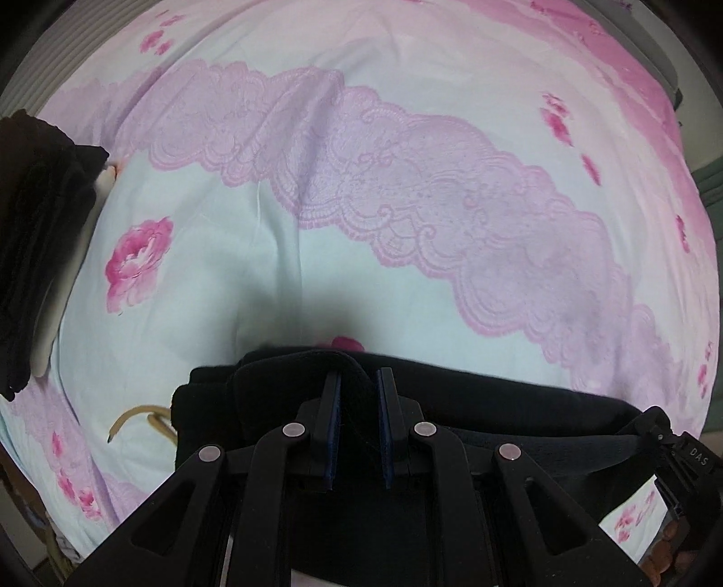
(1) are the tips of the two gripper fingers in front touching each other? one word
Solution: No
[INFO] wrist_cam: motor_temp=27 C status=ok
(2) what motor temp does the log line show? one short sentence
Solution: The log shows a motor temperature of 27 C.
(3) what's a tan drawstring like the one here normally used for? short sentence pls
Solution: It is used to tighten a garment, usually at the waist.
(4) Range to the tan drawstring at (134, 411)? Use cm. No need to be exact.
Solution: 14
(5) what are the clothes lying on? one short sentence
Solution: They are lying on a bed-like surface covered with a white and pink floral sheet.
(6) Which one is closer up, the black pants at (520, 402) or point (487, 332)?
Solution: black pants at (520, 402)
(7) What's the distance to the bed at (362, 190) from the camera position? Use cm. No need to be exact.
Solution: 17
